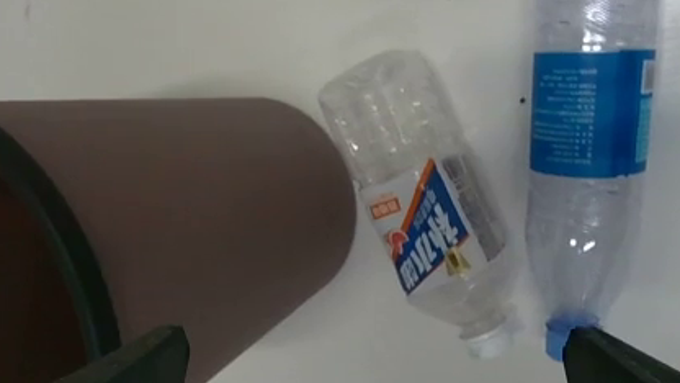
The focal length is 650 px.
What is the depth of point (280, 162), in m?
0.400
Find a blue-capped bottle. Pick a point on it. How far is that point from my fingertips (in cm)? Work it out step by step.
Where the fingertips would meet: at (374, 334), depth ≈ 14.9 cm
Blue-capped bottle: at (597, 4), depth ≈ 31.2 cm
Forward = object depth - fingertip depth = 31.2 - 14.9 = 16.3 cm
Right of the fingertips ≈ 10.6 cm
Down from the fingertips ≈ -13.7 cm
Straight-line distance = sqrt(forward^2 + right^2 + down^2) = sqrt(16.3^2 + 10.6^2 + (-13.7)^2) = 23.8 cm
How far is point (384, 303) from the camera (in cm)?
47.5
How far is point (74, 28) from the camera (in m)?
0.531
